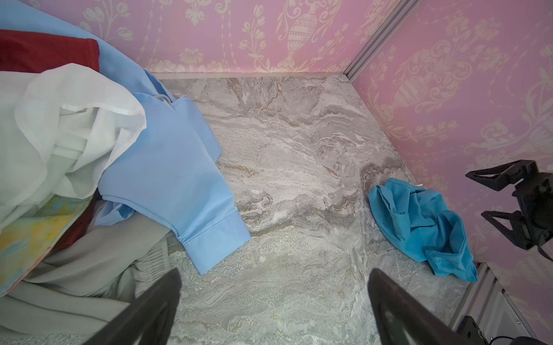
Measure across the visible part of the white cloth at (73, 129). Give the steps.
Real size ≈ 15.4 cm
Endpoints: (73, 63), (73, 197)
Apparent size = 197 - 63 = 134 px
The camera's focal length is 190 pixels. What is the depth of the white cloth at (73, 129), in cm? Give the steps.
Distance = focal length · real size / apparent size = 190 · 15.4 / 134 = 21.8 cm
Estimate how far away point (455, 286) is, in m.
0.492
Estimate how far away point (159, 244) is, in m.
0.266
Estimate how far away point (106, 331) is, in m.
0.061
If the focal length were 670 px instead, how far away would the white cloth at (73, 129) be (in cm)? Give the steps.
Distance = focal length · real size / apparent size = 670 · 15.4 / 134 = 77.0 cm
